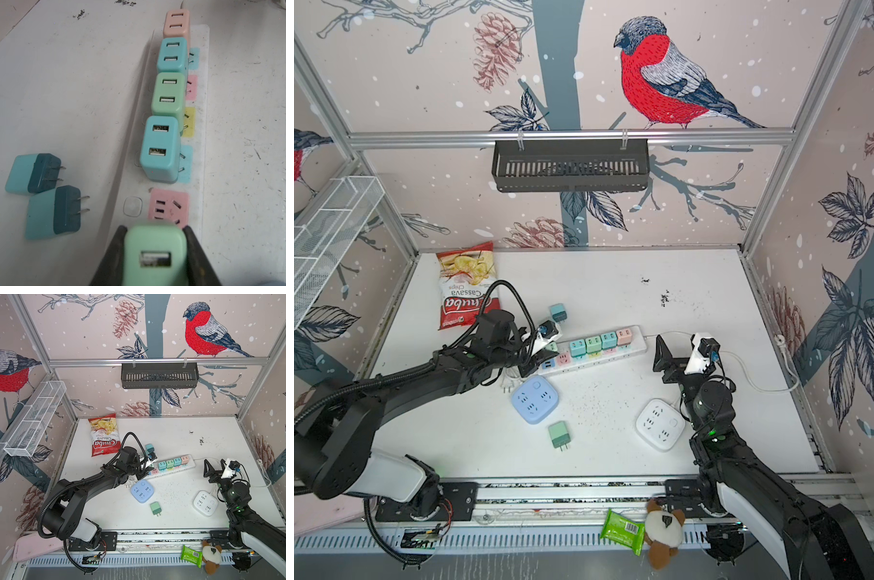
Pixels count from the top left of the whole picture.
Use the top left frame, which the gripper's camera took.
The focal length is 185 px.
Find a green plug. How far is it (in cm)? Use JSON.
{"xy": [153, 261], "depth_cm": 7.2}
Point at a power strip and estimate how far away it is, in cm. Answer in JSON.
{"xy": [198, 167], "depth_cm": 17.0}
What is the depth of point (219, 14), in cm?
30.1
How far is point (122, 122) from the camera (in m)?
0.24
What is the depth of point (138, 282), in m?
0.07
